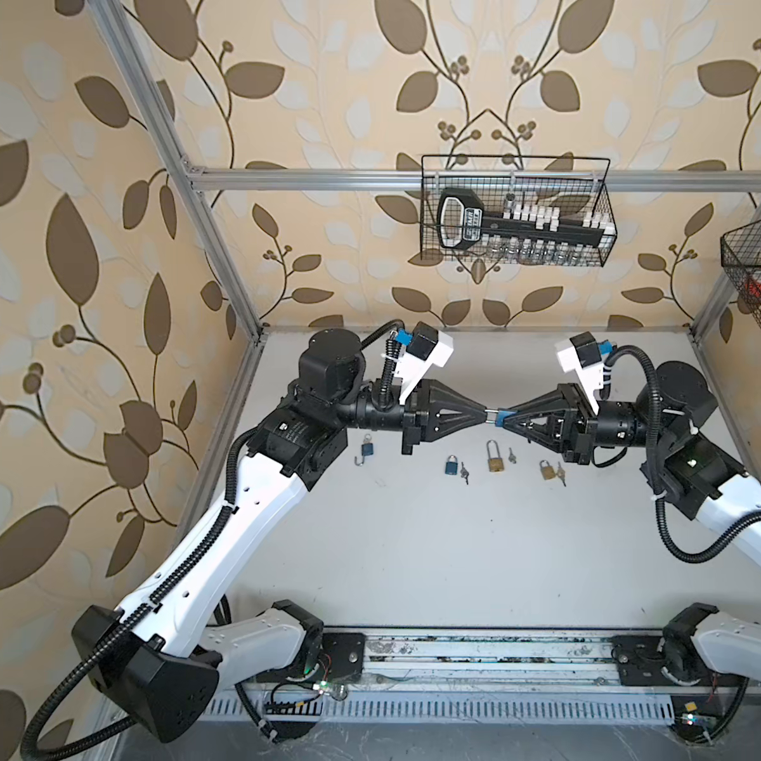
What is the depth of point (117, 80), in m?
0.783
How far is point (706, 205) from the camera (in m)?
0.996
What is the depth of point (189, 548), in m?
0.427
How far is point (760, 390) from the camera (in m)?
1.015
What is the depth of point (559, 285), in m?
1.184
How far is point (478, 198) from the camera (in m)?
0.846
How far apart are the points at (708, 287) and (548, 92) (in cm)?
64.0
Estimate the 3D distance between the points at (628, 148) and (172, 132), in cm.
87.0
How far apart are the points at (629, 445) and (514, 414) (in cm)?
14.6
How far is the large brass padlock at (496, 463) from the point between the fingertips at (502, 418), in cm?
41.6
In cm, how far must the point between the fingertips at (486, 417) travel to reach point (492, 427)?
1.6
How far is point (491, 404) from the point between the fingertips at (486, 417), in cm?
1.8
